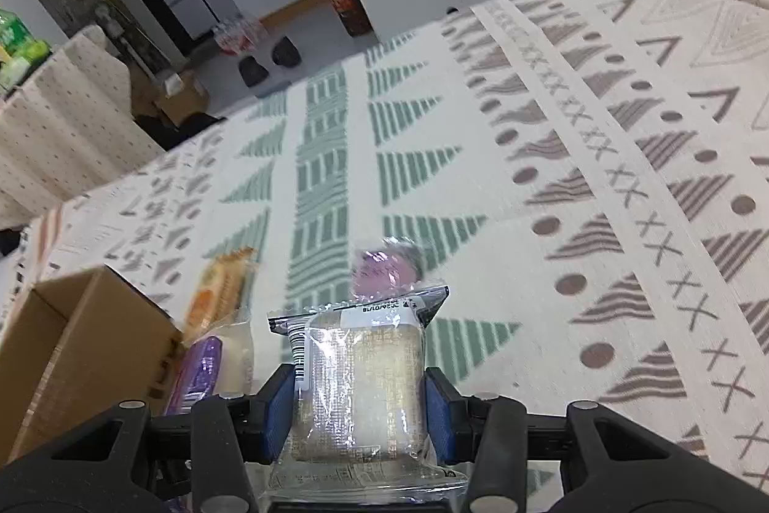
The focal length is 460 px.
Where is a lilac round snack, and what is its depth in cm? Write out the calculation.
Location: (379, 271)
Edges: (353, 273), (417, 273)
Apparent size = 417 − 353 = 64 px
Real size ≈ 3.9 cm
Distance = focal length × real size / apparent size = 460 × 3.9 / 64 = 28.0 cm
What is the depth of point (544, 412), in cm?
19.8
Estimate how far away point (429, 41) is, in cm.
48.5
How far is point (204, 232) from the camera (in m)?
0.451
